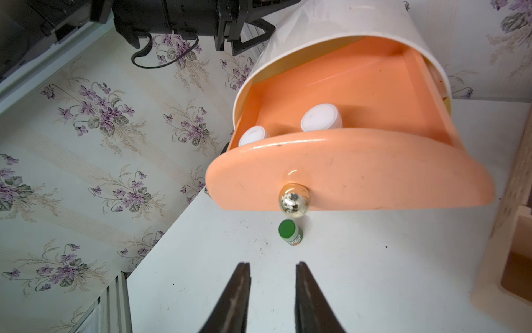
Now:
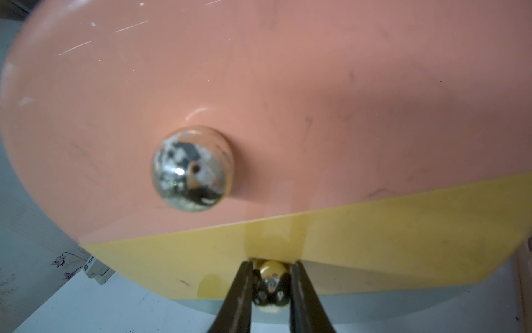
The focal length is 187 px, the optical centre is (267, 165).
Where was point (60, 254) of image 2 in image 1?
[183, 186]
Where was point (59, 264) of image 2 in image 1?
[183, 192]
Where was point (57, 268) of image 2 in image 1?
[183, 194]
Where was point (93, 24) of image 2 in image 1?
moved
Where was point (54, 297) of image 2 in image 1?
[187, 208]
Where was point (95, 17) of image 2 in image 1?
moved
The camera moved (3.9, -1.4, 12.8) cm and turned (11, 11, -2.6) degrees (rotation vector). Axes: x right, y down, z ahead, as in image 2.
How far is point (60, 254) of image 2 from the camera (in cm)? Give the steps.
Match in image 1: (183, 186)
Lens distortion: small, but non-square pixels can throw off triangulation
Depth ≈ 36.6 cm
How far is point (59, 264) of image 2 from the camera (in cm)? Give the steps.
Match in image 1: (183, 192)
Lens distortion: small, but non-square pixels can throw off triangulation
Depth ≈ 36.6 cm
